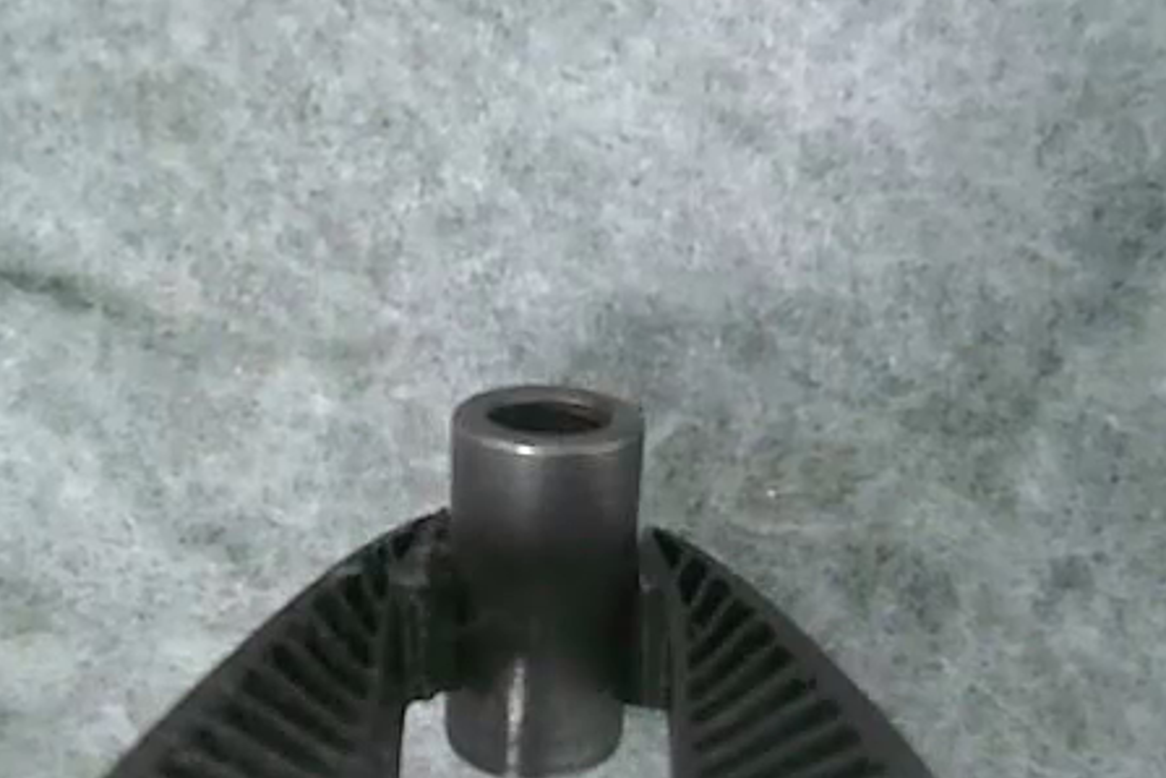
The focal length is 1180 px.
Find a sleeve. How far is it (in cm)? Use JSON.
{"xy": [541, 588], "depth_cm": 11.6}
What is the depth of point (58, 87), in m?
0.14
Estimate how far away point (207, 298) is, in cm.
14.4
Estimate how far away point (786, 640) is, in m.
0.11
